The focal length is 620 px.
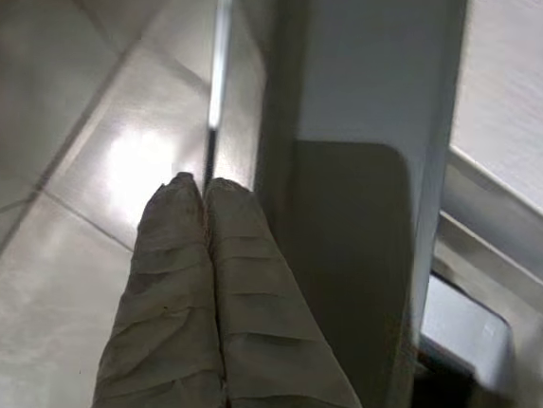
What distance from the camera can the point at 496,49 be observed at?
42.3 centimetres

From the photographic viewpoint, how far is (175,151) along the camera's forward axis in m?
1.162

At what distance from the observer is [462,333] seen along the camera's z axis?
111.3 cm

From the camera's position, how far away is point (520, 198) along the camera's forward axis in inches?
17.20

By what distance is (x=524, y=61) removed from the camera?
426 millimetres

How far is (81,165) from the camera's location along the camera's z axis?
3.774 ft

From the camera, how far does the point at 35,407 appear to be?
120.0 centimetres

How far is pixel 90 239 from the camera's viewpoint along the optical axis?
3.841 ft

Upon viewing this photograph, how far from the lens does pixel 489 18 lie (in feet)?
1.380
